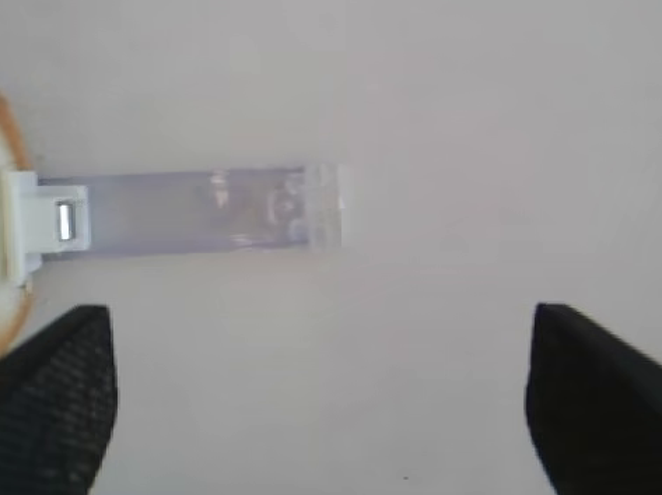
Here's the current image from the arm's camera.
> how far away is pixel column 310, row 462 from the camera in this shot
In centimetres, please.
29.4
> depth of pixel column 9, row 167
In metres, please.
0.231
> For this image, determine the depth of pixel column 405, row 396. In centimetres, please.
29.3
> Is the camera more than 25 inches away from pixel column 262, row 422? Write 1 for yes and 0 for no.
0
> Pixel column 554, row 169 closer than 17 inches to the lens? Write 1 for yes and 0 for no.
1
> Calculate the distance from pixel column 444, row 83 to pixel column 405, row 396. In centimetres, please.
13.2
